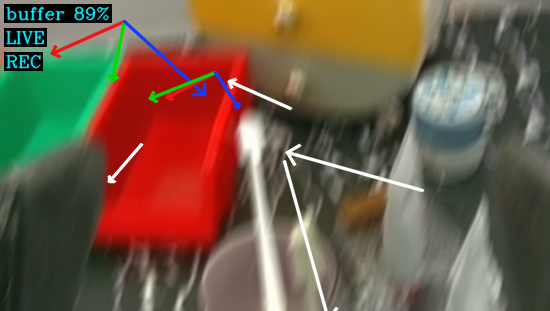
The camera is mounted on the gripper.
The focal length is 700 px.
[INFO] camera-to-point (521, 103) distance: 65 centimetres
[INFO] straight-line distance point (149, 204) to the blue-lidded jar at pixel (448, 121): 27 centimetres
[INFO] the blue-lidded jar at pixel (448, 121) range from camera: 56 centimetres
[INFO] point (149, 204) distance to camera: 63 centimetres
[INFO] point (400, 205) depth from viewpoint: 41 centimetres
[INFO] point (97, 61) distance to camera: 67 centimetres
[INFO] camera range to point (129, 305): 57 centimetres
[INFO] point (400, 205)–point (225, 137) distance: 21 centimetres
